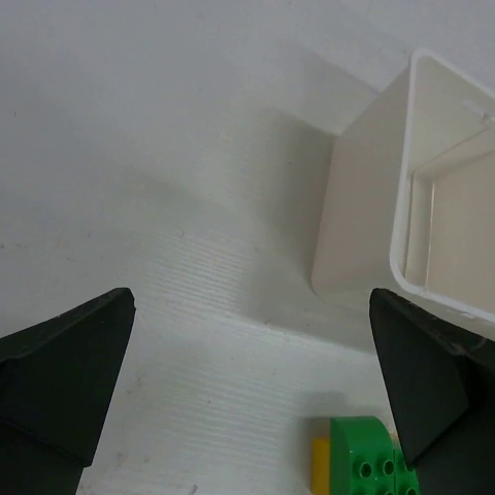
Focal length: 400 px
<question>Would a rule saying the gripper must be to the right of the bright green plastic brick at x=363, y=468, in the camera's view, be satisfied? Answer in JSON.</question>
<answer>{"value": "no"}</answer>
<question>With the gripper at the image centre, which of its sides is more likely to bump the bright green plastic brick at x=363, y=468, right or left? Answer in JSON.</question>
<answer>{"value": "right"}</answer>
